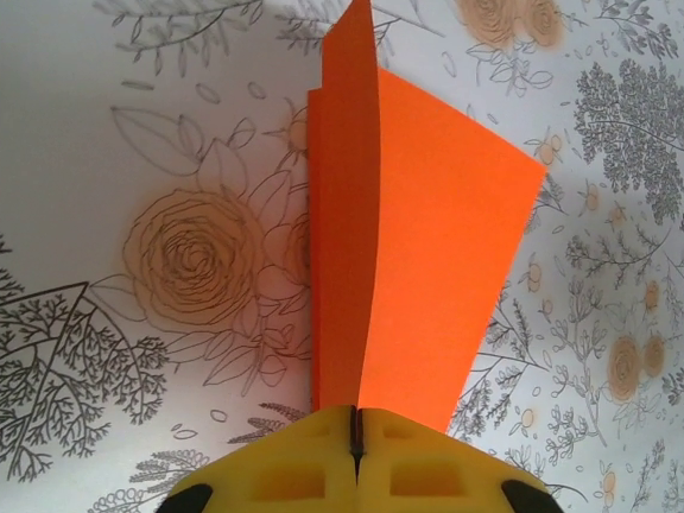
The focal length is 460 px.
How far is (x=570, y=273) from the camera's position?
0.789 ft

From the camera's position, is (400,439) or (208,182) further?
(208,182)

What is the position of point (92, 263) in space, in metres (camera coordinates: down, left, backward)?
(0.002, 0.064, -0.118)

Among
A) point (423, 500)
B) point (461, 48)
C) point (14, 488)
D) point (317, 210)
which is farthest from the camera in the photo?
point (461, 48)

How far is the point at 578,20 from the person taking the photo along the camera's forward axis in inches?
9.79

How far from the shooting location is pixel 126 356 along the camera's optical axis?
0.122 meters

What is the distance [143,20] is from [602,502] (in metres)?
0.315

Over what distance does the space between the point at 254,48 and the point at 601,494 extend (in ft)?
0.942

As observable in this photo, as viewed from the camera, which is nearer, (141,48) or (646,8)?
(141,48)

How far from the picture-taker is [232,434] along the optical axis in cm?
13.7

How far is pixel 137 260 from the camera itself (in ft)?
0.406

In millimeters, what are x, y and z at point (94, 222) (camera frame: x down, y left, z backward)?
(-9, 63, -118)

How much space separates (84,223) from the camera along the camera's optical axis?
4.61 inches

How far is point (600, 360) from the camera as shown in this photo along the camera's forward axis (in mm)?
257

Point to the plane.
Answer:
(419,249)

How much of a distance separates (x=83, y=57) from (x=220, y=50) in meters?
0.037

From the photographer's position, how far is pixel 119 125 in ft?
0.400

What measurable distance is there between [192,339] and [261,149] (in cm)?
6.1
